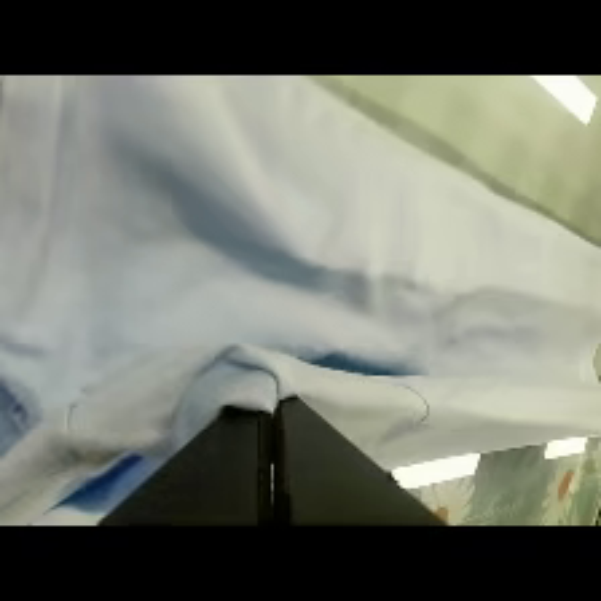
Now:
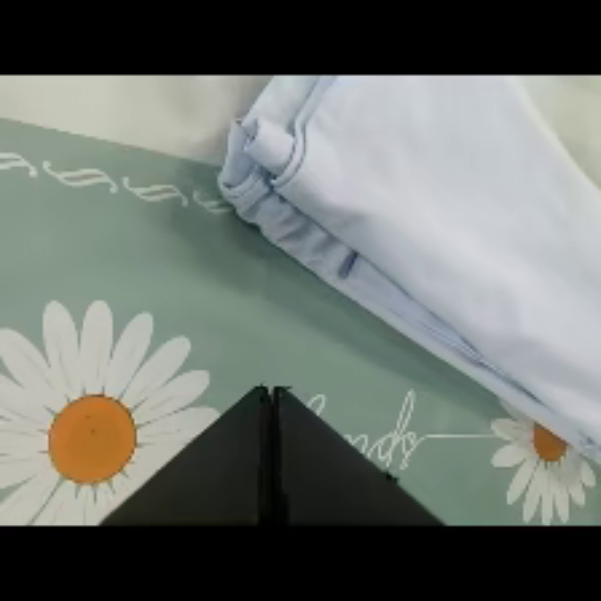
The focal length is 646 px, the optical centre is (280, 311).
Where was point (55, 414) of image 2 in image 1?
out of view
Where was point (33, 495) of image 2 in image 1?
out of view
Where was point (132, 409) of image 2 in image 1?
out of view
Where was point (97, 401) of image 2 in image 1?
out of view
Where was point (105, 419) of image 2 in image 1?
out of view
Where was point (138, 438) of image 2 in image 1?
out of view
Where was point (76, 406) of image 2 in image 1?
out of view
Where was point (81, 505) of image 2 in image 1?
out of view
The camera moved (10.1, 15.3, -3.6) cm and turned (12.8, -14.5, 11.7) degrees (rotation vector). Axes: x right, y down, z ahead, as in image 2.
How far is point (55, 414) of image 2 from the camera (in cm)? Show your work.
Same point in image 1: out of view, so can't triangulate
Depth ≈ 27.1 cm
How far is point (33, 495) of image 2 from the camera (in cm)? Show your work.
Same point in image 1: out of view, so can't triangulate
Depth ≈ 26.5 cm
